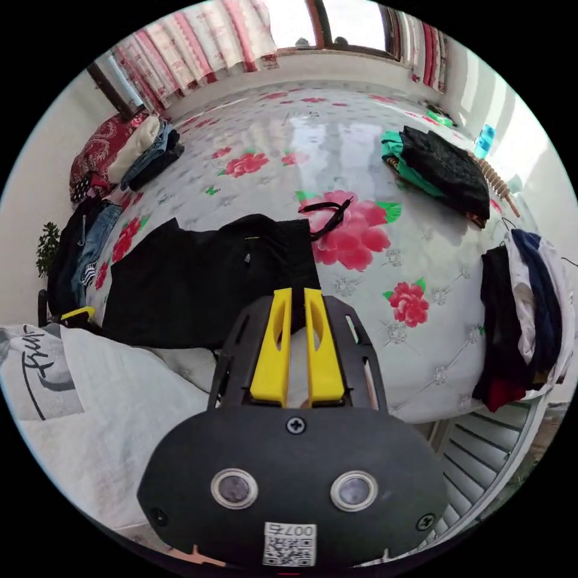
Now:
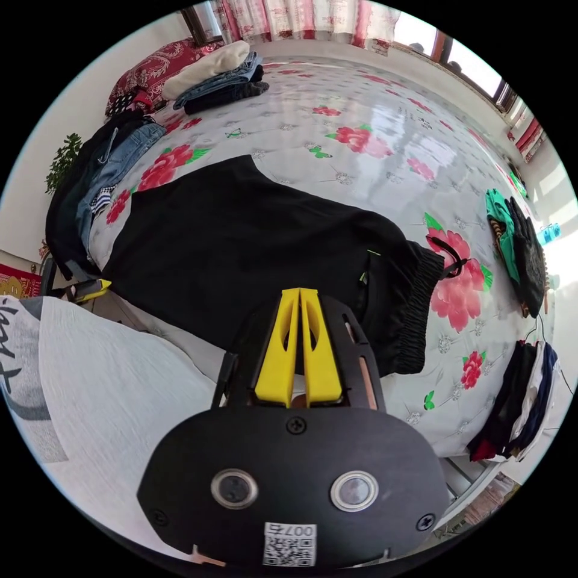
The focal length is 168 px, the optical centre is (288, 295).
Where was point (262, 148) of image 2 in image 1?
[178, 204]
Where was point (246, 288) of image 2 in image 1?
[173, 297]
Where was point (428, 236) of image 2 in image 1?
[300, 208]
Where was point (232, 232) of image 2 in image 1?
[163, 267]
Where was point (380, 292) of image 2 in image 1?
[244, 265]
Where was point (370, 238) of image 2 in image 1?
[234, 234]
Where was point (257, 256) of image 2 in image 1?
[176, 276]
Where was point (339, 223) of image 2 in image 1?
[214, 235]
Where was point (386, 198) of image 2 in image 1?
[259, 199]
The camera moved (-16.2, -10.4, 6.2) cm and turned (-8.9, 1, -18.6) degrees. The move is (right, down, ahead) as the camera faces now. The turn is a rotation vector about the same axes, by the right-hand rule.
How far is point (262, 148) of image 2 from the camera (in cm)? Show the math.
Match in image 1: (178, 204)
Lens distortion: too large to triangulate
Depth by eye ≈ 26.9 cm
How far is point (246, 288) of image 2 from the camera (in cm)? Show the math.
Match in image 1: (173, 297)
Lens distortion: too large to triangulate
Depth by eye ≈ 21.4 cm
